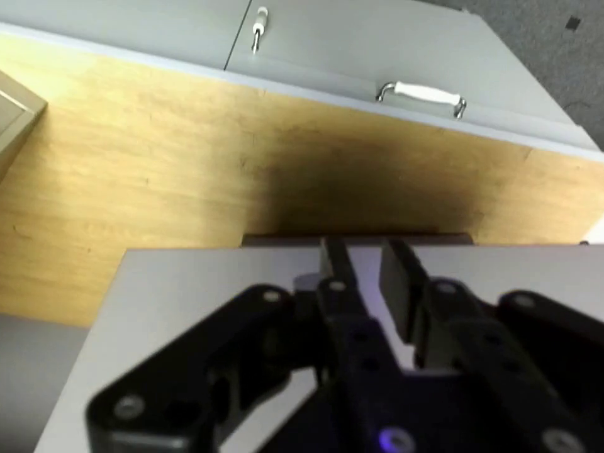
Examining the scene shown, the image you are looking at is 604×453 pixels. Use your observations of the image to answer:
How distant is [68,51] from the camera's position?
56.8cm

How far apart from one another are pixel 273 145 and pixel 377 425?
0.591 m

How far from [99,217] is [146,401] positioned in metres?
0.726

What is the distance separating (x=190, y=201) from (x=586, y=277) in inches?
20.97

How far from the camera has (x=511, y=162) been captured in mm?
658

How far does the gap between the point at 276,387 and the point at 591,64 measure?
2016 millimetres

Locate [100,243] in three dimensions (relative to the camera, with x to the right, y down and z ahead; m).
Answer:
(-0.349, 0.030, 0.779)

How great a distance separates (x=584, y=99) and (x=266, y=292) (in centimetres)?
206.3

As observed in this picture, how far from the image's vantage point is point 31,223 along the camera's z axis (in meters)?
0.751

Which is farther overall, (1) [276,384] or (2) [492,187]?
(2) [492,187]

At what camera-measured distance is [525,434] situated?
0.073 meters

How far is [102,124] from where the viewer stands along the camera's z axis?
0.627m

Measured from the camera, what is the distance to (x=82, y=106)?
60.9 centimetres

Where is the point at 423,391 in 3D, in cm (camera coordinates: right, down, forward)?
(2.3, 3.2, 9.1)

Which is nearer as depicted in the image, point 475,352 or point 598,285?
point 475,352

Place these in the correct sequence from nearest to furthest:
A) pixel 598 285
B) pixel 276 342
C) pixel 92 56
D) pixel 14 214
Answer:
pixel 276 342, pixel 598 285, pixel 92 56, pixel 14 214

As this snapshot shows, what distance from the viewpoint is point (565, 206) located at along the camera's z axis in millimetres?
706

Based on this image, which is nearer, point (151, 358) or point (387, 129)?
point (151, 358)

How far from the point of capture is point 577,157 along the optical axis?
650mm

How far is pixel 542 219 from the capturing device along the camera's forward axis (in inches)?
28.47

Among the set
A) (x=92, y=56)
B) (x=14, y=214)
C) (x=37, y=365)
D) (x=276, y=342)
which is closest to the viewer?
(x=276, y=342)

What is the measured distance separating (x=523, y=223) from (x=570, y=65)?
1319 millimetres

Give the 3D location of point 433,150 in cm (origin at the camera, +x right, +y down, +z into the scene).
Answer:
(17.8, -10.4, 64.4)
